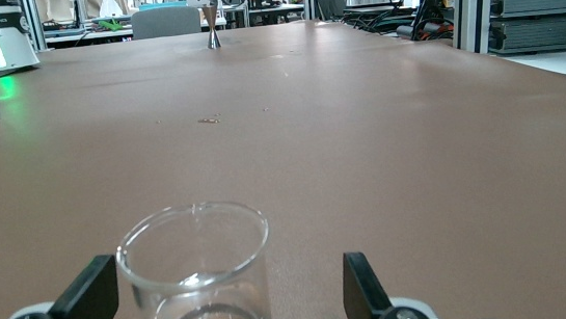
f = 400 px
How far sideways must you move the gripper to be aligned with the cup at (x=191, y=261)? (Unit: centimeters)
2.5 centimeters to the left
